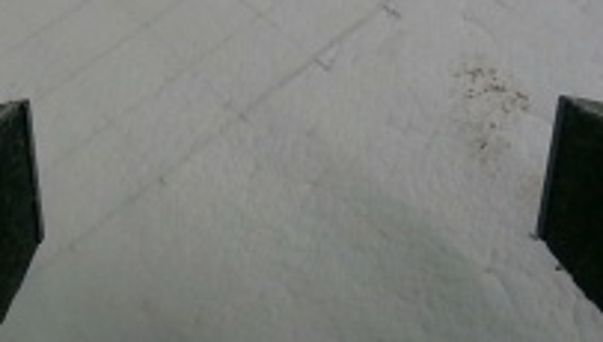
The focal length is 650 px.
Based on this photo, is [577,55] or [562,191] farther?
[577,55]

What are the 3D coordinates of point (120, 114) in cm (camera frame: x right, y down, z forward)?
(-4.4, -1.4, 15.1)

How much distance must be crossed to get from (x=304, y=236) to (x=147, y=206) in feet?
0.114

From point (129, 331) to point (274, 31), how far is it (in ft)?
0.264

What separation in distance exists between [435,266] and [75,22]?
0.361ft

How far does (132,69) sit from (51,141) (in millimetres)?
27

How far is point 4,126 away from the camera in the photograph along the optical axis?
8.7cm

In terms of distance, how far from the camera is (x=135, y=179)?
0.143m

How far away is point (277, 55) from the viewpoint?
15.9 centimetres

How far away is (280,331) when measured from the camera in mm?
126

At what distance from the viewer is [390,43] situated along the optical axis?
0.159 meters

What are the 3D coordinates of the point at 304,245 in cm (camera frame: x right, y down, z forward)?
(0.0, 1.5, 13.4)

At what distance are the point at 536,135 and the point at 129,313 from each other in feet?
0.306

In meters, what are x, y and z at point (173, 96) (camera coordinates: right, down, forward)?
(-0.031, -0.018, 0.154)

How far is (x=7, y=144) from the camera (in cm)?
8.9

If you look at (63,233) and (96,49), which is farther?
(96,49)

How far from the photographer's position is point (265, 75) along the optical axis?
0.510 ft

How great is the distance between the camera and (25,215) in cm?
9.5

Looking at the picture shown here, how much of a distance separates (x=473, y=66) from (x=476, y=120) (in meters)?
0.015

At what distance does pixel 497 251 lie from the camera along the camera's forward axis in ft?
0.437

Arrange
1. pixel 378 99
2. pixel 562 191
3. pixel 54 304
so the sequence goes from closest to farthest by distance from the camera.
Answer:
pixel 562 191 < pixel 54 304 < pixel 378 99

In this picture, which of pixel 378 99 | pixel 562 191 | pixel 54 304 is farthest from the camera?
pixel 378 99
